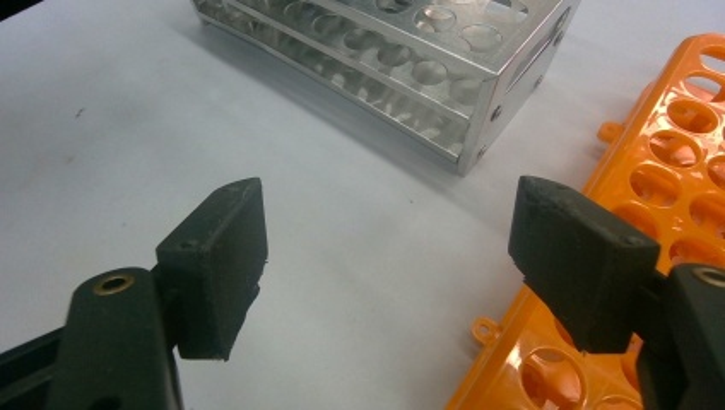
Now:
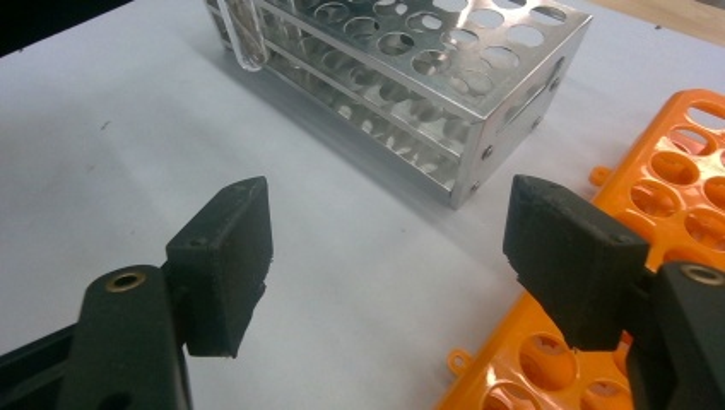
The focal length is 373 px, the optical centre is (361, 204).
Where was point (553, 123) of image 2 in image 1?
[554, 81]
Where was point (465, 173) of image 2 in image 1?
[474, 136]
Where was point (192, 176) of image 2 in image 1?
[181, 161]
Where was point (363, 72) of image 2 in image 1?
[354, 38]
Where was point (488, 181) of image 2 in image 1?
[493, 145]
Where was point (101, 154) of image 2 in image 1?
[79, 144]
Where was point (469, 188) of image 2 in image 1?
[476, 153]
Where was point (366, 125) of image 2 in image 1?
[362, 93]
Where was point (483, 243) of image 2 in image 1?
[494, 208]
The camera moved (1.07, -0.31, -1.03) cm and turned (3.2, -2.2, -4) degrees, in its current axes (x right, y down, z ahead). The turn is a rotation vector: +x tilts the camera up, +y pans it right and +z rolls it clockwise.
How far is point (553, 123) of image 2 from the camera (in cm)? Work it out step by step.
Same point in image 1: (554, 81)
Lens distortion: small
With the camera's turn undone = (554, 81) rotated by (-3.2, 2.2, 4) degrees = (577, 116)
Parallax in x = 577 - 553 = 24 px
Pixels from centre = 577 - 361 = 216 px
Depth = (focal length * move right - pixels from centre * move ahead) / parallax = (373 * 1.07 - 216 * (-1.03)) / 24 = (399.11 - (-222.48)) / 24 = 621.59 / 24 = 25.9 cm
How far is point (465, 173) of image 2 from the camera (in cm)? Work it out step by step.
Same point in image 1: (474, 136)
Lens distortion: small
With the camera's turn undone = (474, 136) rotated by (-3.2, 2.2, 4) degrees = (493, 165)
Parallax in x = 493 - 465 = 28 px
Pixels from centre = 493 - 361 = 132 px
Depth = (focal length * move right - pixels from centre * move ahead) / parallax = (373 * 1.07 - 132 * (-1.03)) / 28 = (399.11 - (-135.96)) / 28 = 535.07 / 28 = 19.1 cm
